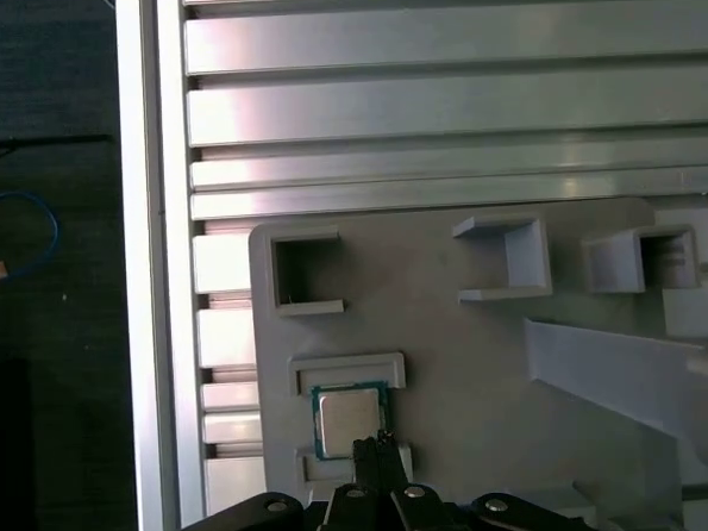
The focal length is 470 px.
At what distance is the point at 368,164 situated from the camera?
258 millimetres

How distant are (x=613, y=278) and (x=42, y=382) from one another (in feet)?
4.099

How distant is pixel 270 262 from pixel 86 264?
1.090 meters

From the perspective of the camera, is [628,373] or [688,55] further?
[688,55]

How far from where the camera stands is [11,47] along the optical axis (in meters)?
1.145

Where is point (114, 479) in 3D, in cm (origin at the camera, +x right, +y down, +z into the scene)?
(-56.2, 50.2, 108.0)

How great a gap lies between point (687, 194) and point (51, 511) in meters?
1.352

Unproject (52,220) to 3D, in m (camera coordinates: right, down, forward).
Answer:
(-0.728, -0.108, 1.121)

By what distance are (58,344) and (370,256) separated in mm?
1123

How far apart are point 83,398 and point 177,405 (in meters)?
1.029

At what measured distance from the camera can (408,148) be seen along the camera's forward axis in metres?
0.261

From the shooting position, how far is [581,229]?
9.95 inches

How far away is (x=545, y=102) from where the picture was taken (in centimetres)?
26.2

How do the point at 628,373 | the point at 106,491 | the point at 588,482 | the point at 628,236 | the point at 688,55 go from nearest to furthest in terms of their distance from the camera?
the point at 628,373
the point at 628,236
the point at 588,482
the point at 688,55
the point at 106,491

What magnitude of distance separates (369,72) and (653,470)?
265 millimetres

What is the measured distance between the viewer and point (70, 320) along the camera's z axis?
1.103m

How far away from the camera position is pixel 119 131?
3.718 feet

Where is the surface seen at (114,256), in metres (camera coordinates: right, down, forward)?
(-0.573, -0.021, 1.116)

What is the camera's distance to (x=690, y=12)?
0.267 metres

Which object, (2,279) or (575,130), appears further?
(2,279)

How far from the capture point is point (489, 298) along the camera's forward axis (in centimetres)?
20.9

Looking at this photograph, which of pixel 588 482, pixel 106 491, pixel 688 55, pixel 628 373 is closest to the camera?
pixel 628 373

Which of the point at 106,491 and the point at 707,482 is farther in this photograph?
the point at 106,491
